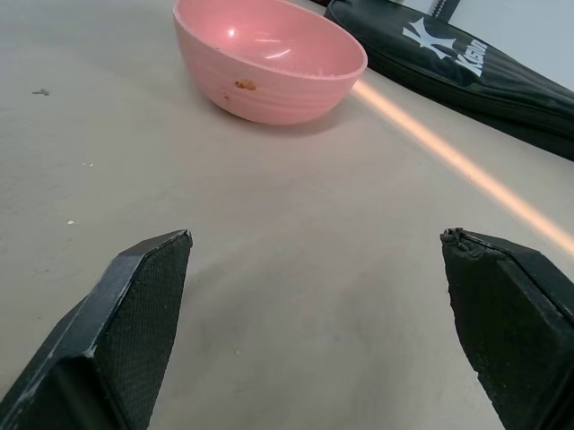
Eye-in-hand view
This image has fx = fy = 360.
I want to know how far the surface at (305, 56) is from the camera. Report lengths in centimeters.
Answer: 30 centimeters
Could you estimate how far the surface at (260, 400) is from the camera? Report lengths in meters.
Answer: 0.12 meters
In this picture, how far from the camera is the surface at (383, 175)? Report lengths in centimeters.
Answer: 26 centimeters
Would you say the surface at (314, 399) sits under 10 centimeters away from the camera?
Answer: no
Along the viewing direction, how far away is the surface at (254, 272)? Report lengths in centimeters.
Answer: 16 centimeters
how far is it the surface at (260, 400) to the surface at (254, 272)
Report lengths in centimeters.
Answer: 6 centimeters
